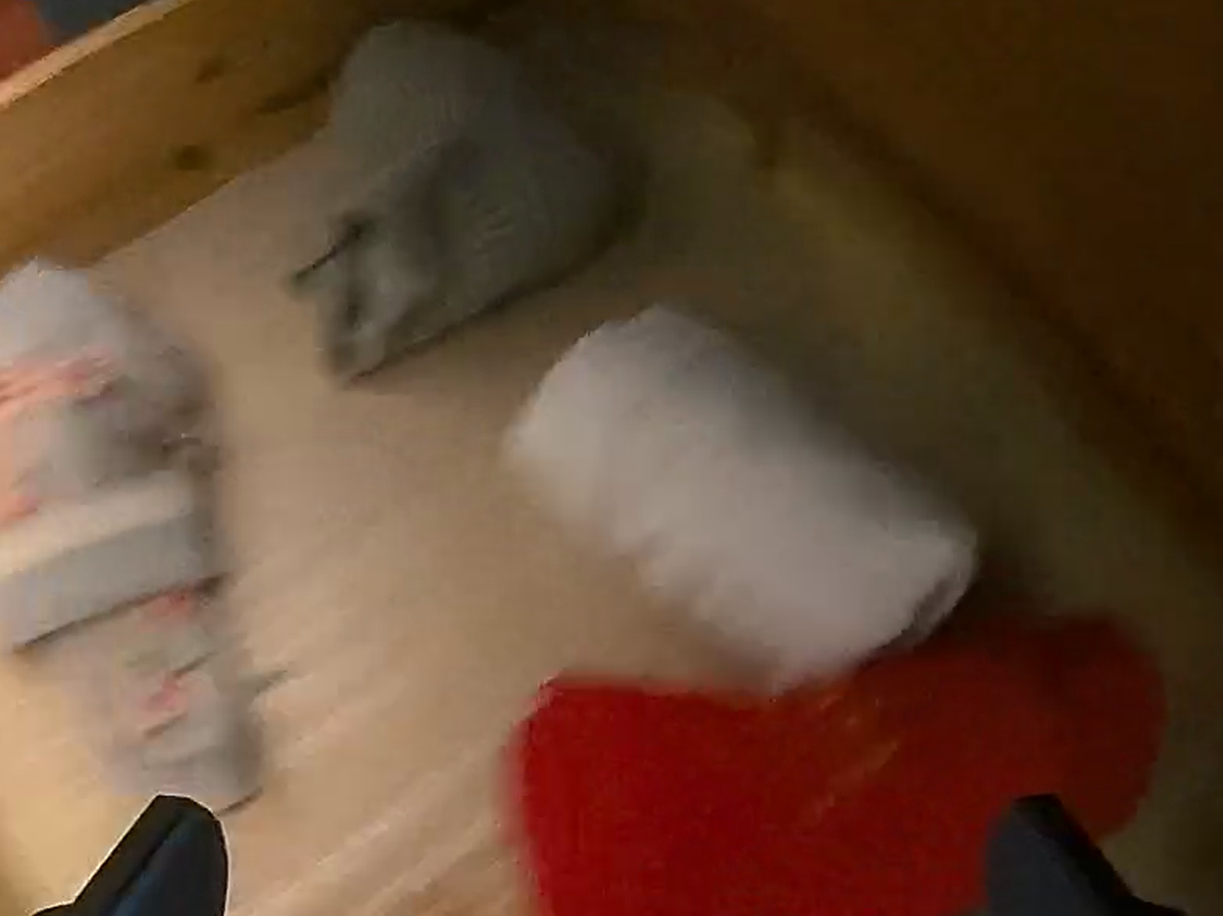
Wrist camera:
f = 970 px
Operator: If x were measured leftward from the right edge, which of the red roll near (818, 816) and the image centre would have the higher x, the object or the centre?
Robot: The centre
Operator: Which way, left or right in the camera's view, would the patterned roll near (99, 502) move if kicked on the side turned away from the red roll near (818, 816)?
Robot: Right
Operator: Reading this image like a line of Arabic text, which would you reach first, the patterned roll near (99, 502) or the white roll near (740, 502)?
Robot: The white roll
